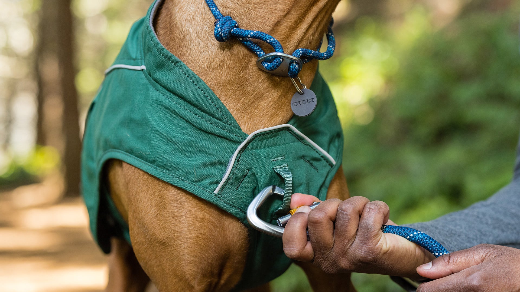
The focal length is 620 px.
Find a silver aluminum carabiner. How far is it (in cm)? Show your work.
Pixel: (257, 205)
Edge pixels: (264, 187), (264, 232)
Apparent size = 232 - 187 = 45 px
True size ~ 4.4 cm
Distance = focal length * true size / apparent size = 620 * 4.4 / 45 = 60.6 cm
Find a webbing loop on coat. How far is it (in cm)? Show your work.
Pixel: (286, 186)
Edge pixels: (284, 164), (286, 211)
Apparent size = sqrt((286 - 284)**2 + (211 - 164)**2) = 47 px
True size ~ 4.9 cm
Distance = focal length * true size / apparent size = 620 * 4.9 / 47 = 64.6 cm
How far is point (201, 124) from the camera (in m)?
0.640
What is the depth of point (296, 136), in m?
0.675
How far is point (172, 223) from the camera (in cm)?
63.5
